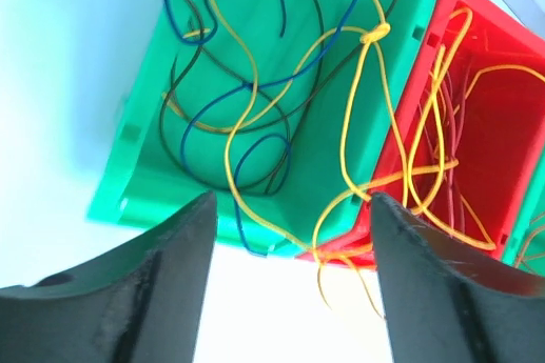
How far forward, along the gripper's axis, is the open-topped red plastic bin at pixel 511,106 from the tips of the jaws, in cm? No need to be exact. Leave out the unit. 12
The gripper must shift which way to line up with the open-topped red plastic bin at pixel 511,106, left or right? right
